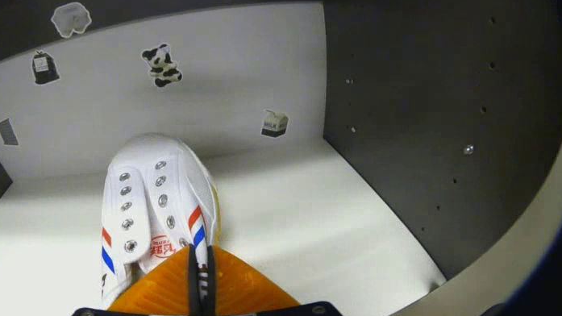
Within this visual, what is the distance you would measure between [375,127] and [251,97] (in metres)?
0.16

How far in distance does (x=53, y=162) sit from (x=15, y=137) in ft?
0.25

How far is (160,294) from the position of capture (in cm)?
8.7

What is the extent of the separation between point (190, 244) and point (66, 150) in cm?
28.4

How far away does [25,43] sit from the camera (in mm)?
159

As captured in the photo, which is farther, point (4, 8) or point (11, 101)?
point (11, 101)

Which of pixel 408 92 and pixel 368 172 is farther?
pixel 368 172

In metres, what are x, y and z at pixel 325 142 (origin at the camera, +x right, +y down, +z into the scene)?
(0.068, -0.025, 0.388)

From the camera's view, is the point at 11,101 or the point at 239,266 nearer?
the point at 239,266

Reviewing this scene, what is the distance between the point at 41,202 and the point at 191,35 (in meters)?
0.33

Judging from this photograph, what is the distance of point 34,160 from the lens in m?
0.25

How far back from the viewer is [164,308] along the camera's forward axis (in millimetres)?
79

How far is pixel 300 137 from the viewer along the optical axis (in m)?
0.39

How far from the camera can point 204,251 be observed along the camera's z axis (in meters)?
0.13

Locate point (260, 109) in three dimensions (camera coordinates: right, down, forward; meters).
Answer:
(-0.025, -0.071, 0.332)

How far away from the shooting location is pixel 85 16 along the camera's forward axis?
0.18m

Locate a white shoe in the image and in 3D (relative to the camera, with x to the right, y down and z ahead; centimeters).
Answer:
[156, 207], at (-7.4, 3.7, 14.3)

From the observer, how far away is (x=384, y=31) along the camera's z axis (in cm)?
20.0
